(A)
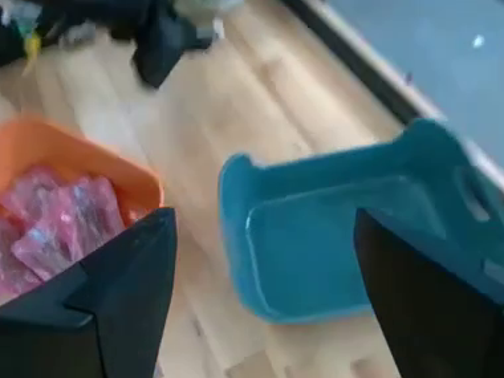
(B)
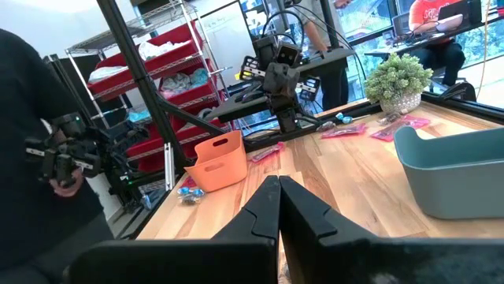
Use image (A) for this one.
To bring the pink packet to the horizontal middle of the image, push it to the right.
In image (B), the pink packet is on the right.
